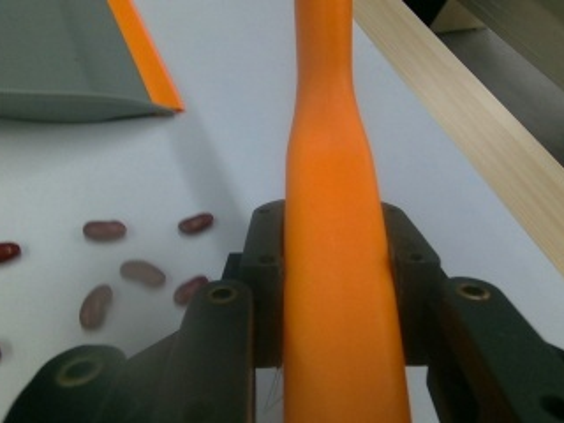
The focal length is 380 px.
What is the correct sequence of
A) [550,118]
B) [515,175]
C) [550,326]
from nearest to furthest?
1. [550,326]
2. [515,175]
3. [550,118]

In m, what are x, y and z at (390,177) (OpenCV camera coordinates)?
(0.059, -0.019, 0.206)

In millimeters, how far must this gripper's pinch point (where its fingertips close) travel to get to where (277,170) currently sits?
89

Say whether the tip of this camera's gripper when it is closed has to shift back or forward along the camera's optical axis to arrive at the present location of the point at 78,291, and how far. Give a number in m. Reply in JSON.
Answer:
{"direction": "forward", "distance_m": 0.033}

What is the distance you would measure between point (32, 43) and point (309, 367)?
0.24 metres

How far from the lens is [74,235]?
15.7cm

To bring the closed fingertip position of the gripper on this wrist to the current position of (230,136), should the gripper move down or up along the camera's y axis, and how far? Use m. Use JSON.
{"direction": "up", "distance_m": 0.046}

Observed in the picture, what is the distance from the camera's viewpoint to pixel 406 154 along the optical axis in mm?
219

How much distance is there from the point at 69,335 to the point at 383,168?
164 millimetres

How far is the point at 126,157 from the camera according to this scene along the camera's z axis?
7.22 inches

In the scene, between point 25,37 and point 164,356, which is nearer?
point 164,356

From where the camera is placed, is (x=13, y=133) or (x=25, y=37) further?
(x=25, y=37)

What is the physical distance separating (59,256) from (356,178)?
0.13 meters

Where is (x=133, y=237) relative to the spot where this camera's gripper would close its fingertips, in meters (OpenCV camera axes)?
(-0.074, 0.004, 0.049)

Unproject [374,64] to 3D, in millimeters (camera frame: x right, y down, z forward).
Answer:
(64, -102, 263)

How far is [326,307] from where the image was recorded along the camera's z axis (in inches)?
2.89

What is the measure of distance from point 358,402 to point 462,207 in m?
0.17

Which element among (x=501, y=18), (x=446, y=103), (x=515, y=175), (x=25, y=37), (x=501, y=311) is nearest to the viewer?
(x=501, y=311)

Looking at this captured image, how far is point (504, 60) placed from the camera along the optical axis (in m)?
1.67

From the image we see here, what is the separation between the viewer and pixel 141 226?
0.17 meters

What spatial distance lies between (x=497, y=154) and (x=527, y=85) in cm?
168.5

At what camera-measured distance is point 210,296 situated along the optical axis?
0.07m

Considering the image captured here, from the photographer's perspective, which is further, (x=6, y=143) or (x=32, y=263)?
(x=6, y=143)

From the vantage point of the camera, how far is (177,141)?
0.638 ft

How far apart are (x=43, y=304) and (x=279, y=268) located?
0.11 meters

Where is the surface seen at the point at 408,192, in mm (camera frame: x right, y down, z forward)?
(67, -10, 202)

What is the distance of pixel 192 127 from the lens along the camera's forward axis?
202 millimetres
